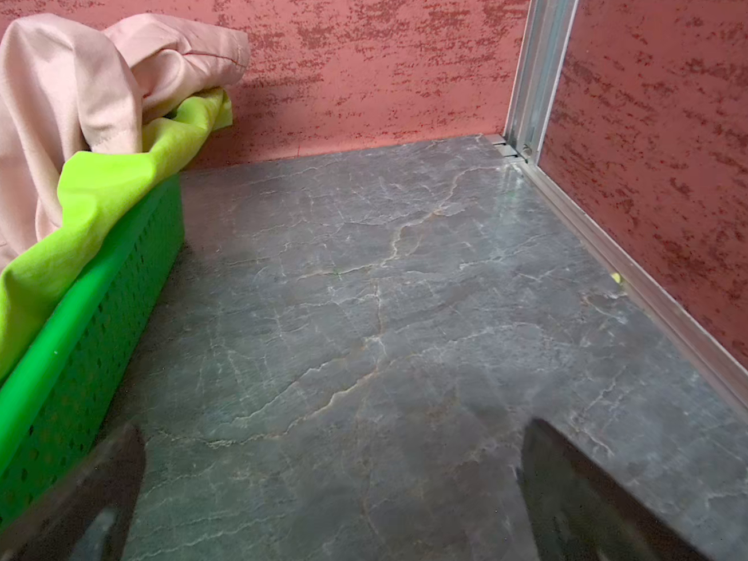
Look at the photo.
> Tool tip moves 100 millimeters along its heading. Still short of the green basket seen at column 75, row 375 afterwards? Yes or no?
No.
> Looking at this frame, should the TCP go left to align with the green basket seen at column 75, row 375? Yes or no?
Yes.
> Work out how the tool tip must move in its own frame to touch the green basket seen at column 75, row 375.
Left 110 millimeters, down 46 millimeters, forward 65 millimeters.
